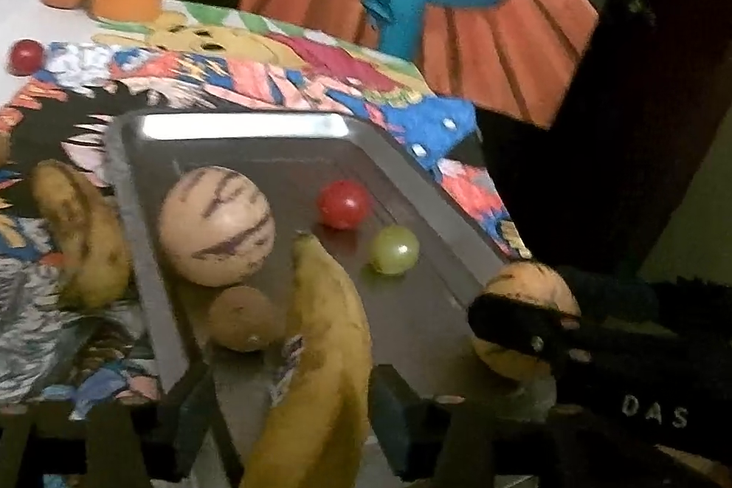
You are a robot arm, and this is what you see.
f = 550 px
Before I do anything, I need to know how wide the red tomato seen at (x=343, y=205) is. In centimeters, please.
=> About 3.0 centimeters.
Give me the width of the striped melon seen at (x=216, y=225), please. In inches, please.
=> About 2.0 inches.
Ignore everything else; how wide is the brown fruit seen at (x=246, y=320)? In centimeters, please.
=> Something like 3.0 centimeters.
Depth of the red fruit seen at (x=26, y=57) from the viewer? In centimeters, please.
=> It's 38.8 centimeters away.
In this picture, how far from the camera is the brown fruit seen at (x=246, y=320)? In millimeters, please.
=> It's about 214 millimeters away.
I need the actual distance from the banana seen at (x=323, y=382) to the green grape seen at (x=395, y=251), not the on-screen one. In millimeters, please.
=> approx 120 millimeters
